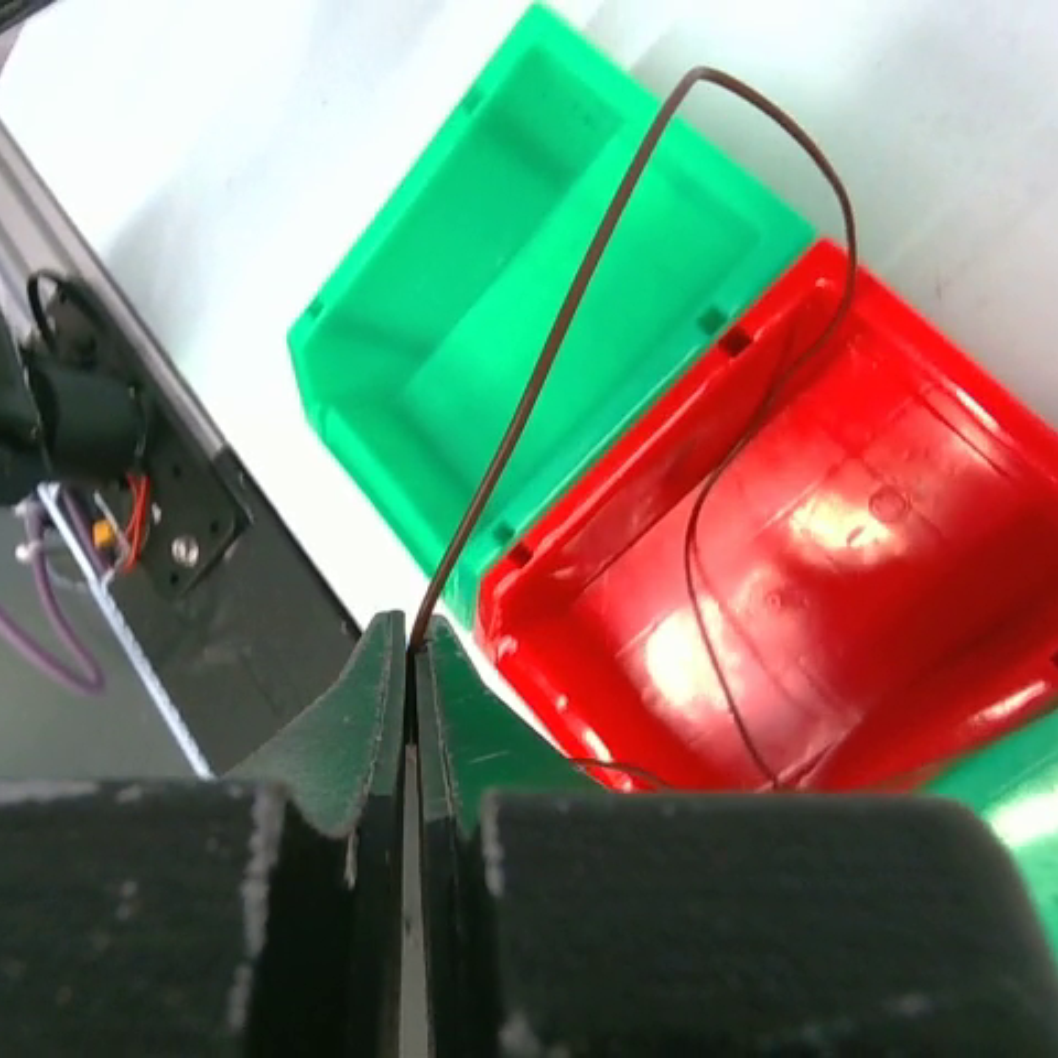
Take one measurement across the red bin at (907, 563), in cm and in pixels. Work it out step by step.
Actual size ≈ 11.7 cm
Edge pixels: (642, 419), (972, 746)
Size in the image = √((972 − 642)² + (746 − 419)²) = 465 px
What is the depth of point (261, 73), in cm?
43.1
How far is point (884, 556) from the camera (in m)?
0.283
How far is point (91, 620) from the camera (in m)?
0.503
